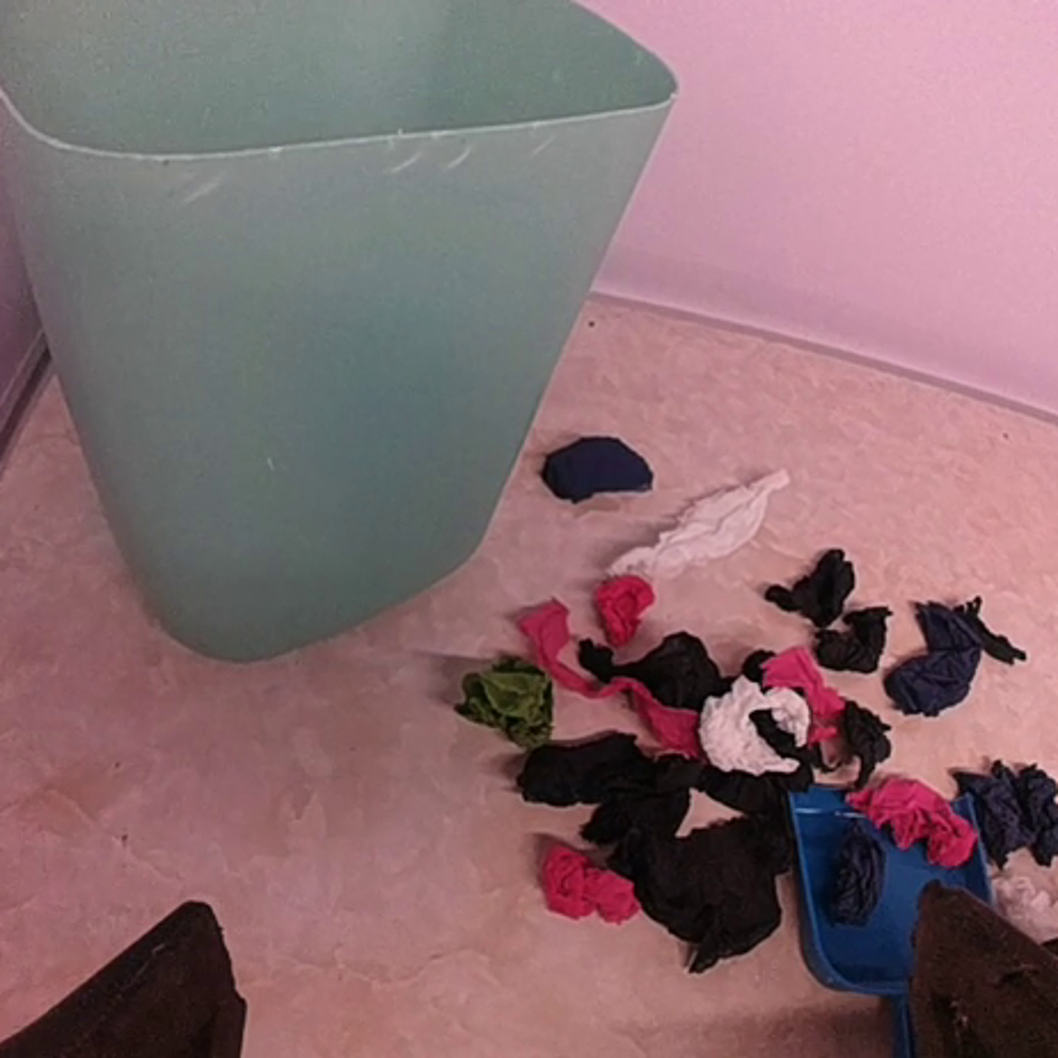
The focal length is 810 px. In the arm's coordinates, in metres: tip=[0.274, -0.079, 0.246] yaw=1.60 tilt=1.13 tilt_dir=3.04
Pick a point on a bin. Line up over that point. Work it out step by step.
Bin: at (319, 223)
Going straight down, the gripper lands at: (408, 1035)
Offset right in the image ≈ -0.057 m
Offset up in the image ≈ 0.144 m
Image right, in the arm's axes = (cos(yaw), sin(yaw)) = (cos(1.60), sin(1.60)) = (-0.029, 1.000)
Image up, in the arm's axes = (-sin(yaw), cos(yaw)) = (-1.000, -0.029)
Move = offset right * image right + offset up * image up = -0.057 * (-0.029, 1.000) + 0.144 * (-1.000, -0.029) = (-0.142, -0.061) m
Goal = tip + move = (0.274, -0.079) + (-0.142, -0.061) = (0.132, -0.140) m
Distance to move = sqrt((-0.142)^2 + (-0.061)^2) = 0.155 m
Lined up to begin with (within 0.02 m)? 0.155 >= 0.02, so no
